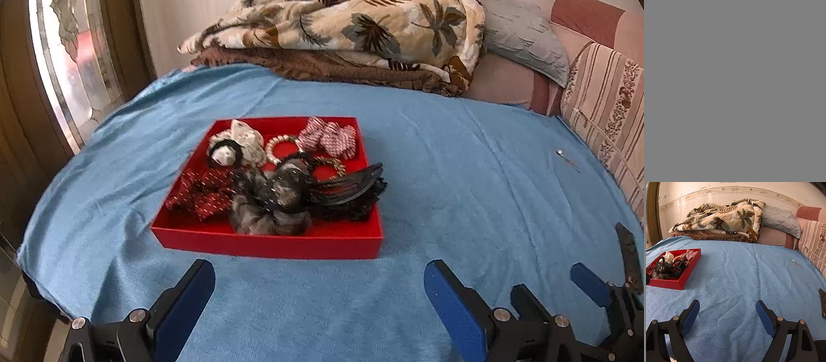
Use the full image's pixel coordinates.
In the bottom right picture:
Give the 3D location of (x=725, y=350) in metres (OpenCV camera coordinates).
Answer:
(-0.015, 0.142, 0.105)

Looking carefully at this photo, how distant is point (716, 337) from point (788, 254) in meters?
0.590

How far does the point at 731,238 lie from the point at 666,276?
20.18 inches

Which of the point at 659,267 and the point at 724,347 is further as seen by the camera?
the point at 659,267

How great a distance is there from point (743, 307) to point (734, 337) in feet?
0.240

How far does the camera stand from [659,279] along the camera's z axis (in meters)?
0.179

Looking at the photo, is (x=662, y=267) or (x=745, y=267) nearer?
(x=662, y=267)

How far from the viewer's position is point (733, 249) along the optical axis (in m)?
0.465

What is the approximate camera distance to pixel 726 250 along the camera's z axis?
0.445 m

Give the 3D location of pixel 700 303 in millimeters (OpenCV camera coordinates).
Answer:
(-82, 76, 179)

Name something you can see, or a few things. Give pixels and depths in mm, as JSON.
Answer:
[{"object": "small pin", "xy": [796, 264], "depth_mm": 405}, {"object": "bed", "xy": [736, 279], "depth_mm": 272}]

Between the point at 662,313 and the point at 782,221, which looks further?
the point at 782,221

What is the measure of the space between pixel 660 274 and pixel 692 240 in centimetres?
48.9

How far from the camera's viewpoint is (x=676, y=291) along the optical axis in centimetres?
19.8

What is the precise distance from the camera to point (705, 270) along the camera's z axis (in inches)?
11.69

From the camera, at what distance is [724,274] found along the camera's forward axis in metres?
0.286

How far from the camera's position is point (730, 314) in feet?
0.553

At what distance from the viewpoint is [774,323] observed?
0.215 feet
